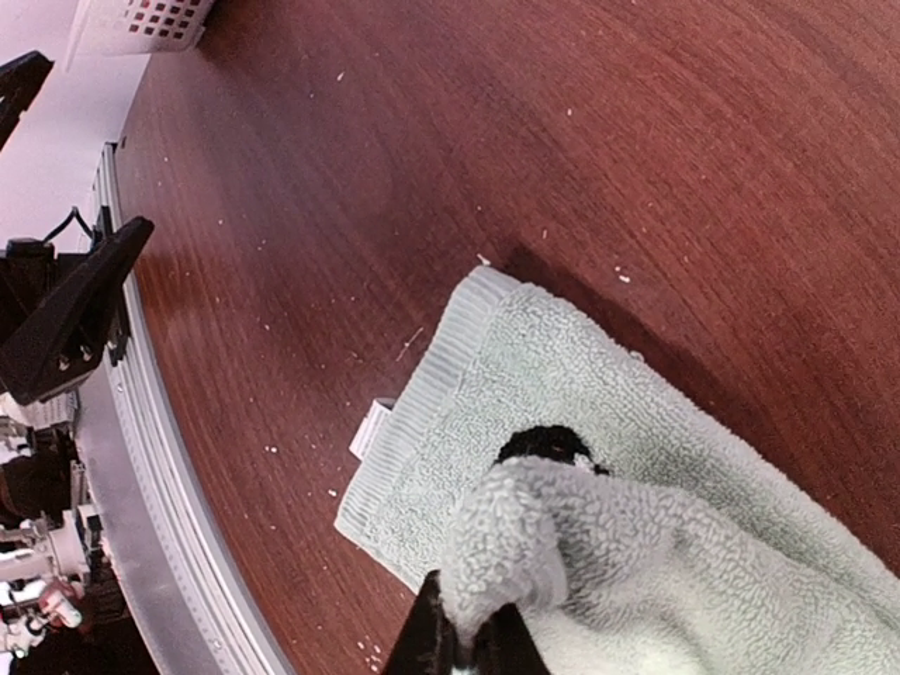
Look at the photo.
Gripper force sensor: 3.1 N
Forward distance along the gripper's pointing direction, fingertips to the flat towel at x=478, y=381? Reply in plain English.
Answer:
The gripper's remaining advance to be level with the flat towel at x=478, y=381 is 6.3 cm.
For the flat towel at x=478, y=381, what's the left/right correction for the gripper? Reply in plain English.
Answer:
I need to move sideways to line up with the flat towel at x=478, y=381, and the move is 0.5 cm to the right.
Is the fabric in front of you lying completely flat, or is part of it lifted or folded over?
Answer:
Part of it is lifted and folded over, while the rest lies on the table.
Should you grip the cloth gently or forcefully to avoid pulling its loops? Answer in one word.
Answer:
Gently
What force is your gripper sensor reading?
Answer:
3.1 N
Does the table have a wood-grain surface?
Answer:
Yes, the table has a reddish-brown wood-grain surface.
